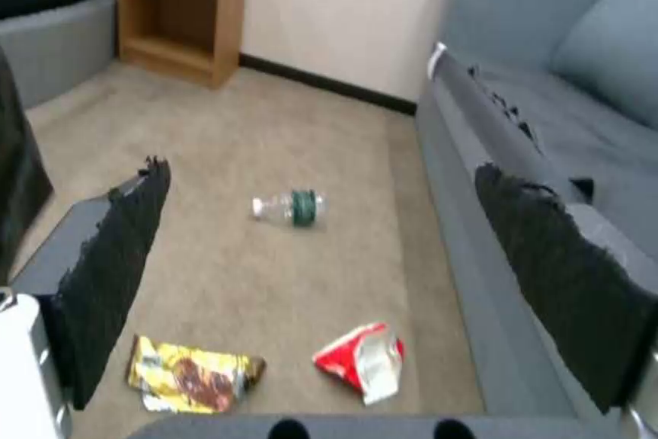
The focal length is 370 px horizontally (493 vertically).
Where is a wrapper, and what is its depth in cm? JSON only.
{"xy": [190, 379], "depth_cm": 54.5}
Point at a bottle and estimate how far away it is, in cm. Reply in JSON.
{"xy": [289, 208], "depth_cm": 89.2}
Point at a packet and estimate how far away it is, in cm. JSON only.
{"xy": [362, 360], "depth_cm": 60.1}
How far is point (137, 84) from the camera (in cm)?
134.6
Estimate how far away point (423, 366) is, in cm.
65.8
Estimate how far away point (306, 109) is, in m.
1.479
